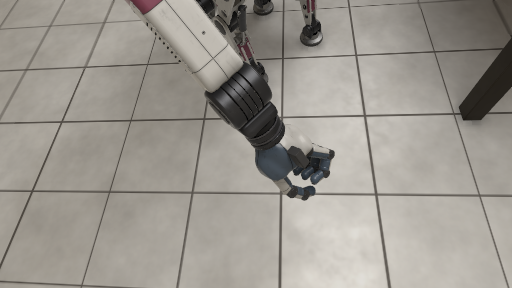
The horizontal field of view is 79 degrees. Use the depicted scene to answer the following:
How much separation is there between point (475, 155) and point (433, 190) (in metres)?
0.196

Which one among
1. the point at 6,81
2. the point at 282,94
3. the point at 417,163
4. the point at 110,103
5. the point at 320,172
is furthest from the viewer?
the point at 6,81

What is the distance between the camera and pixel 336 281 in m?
0.867

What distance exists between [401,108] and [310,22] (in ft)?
1.614

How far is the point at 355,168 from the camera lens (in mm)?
1025

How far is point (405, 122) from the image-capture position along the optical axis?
108.8 cm

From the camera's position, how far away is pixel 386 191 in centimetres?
97.6

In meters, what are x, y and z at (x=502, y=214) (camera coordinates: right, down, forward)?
(0.720, 0.206, 0.904)

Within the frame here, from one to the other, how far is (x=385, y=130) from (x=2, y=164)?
56.84 inches

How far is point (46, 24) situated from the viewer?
1608 mm

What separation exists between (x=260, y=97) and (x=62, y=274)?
3.104 ft

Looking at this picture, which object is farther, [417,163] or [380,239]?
[417,163]

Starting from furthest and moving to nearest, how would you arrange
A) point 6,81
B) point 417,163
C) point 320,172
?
point 6,81 → point 417,163 → point 320,172

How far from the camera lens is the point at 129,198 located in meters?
1.065

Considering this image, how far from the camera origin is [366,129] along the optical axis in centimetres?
109.2

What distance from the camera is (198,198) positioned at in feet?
3.400

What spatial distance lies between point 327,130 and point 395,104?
0.271 metres

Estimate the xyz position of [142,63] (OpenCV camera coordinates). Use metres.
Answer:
(-0.508, -0.360, 1.385)

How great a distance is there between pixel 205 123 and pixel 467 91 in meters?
0.968

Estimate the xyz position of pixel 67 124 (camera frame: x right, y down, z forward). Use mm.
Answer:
(-767, -79, 1260)

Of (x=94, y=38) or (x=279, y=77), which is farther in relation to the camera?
(x=94, y=38)

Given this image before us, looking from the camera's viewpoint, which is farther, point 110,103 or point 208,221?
point 110,103

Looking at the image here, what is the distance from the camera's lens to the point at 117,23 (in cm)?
154.5
